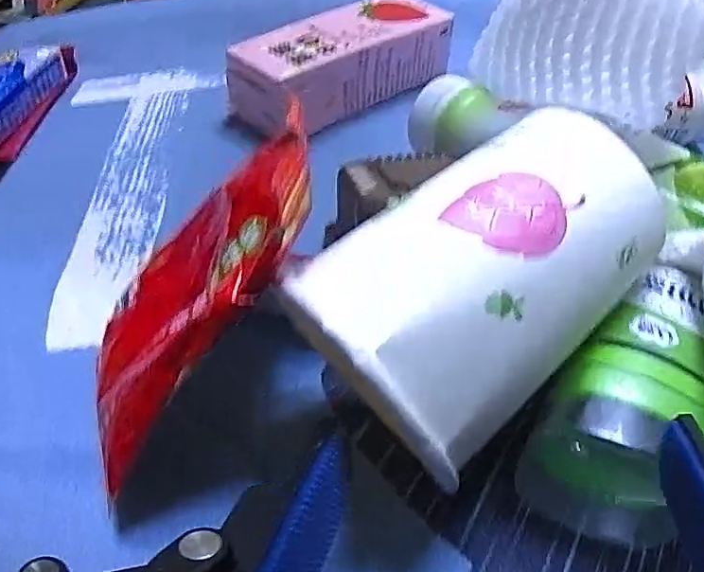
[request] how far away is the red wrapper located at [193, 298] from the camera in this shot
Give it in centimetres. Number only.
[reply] 13.9
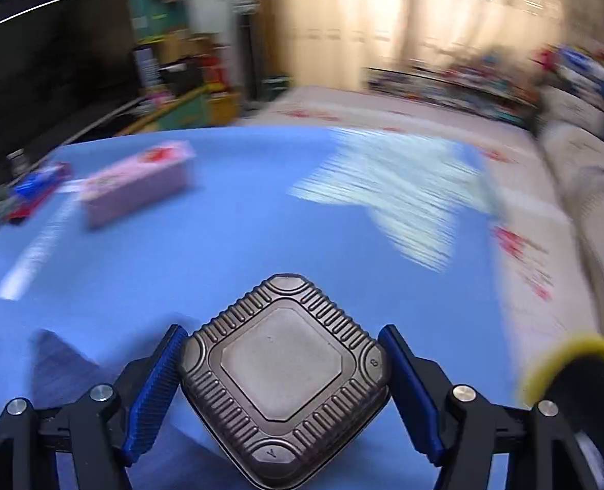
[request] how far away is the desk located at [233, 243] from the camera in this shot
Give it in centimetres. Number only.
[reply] 25.4
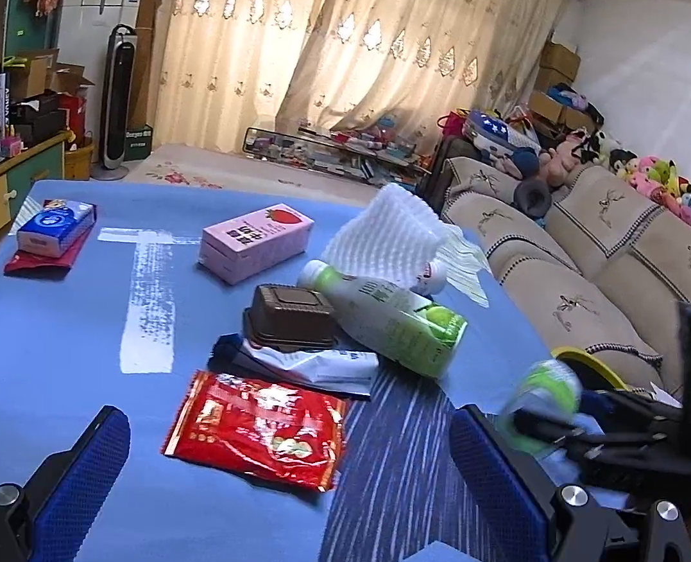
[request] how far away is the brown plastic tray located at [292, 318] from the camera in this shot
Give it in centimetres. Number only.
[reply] 28.4
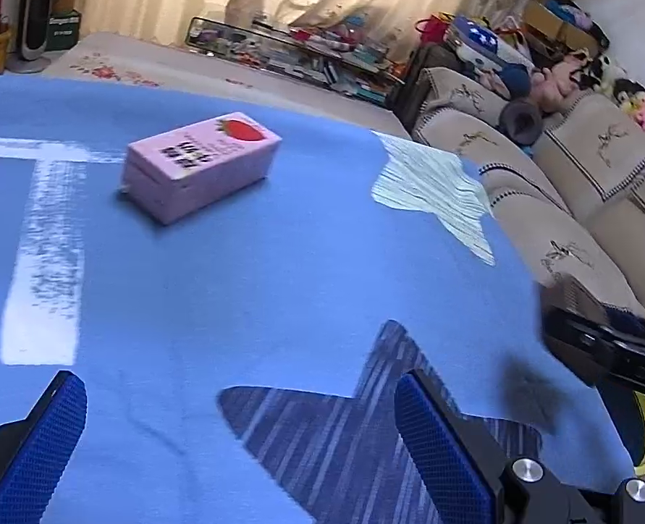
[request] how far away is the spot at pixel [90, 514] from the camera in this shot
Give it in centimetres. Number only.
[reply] 13.8
